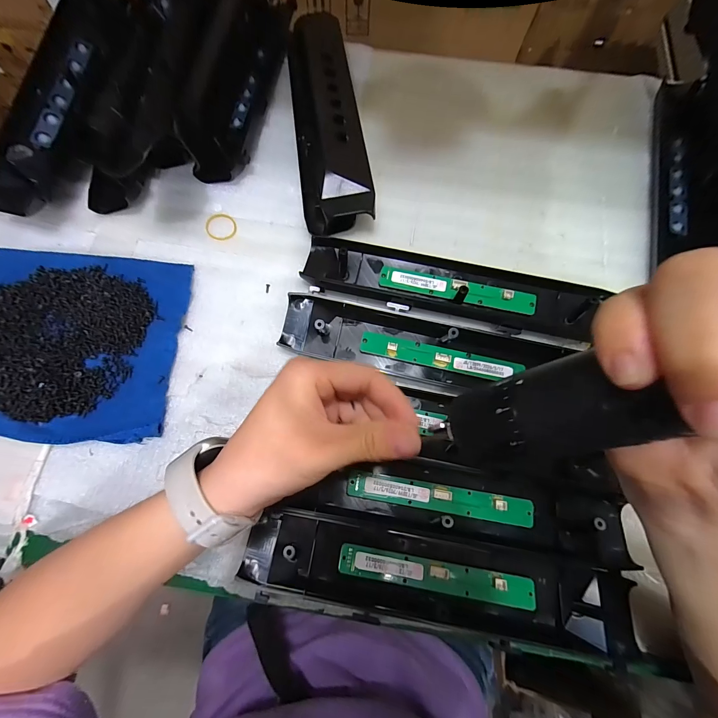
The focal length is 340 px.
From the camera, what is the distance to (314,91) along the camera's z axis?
13.20 inches

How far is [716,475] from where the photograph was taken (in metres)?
0.10

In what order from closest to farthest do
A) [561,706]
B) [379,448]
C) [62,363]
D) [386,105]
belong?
[379,448] → [62,363] → [386,105] → [561,706]

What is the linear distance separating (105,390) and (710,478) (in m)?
0.36

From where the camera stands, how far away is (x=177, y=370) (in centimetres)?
28.4

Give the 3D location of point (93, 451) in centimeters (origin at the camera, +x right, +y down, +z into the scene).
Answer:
(-21.8, 7.6, 26.3)

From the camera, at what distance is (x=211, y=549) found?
0.799ft

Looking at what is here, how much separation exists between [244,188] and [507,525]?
0.39 meters

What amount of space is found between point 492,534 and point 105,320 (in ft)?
1.18

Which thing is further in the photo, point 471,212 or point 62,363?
point 471,212

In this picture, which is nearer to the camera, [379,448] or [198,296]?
[379,448]

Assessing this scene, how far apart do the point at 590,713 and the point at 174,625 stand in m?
1.00

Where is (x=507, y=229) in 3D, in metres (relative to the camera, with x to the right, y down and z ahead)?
(0.144, -0.126, 0.339)

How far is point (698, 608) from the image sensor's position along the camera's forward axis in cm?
15.8

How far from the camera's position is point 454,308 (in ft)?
0.93

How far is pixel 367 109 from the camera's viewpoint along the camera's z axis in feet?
1.26

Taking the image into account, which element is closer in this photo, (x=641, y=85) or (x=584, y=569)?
(x=584, y=569)

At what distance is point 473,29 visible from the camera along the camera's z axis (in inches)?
31.52

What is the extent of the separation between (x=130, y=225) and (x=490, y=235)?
0.35 meters

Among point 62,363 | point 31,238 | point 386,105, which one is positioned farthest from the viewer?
point 386,105

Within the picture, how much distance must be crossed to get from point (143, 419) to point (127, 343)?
0.07 m

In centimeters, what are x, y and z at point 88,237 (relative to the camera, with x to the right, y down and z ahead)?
(-26.5, -11.8, 32.0)

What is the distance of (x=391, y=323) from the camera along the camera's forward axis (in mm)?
288
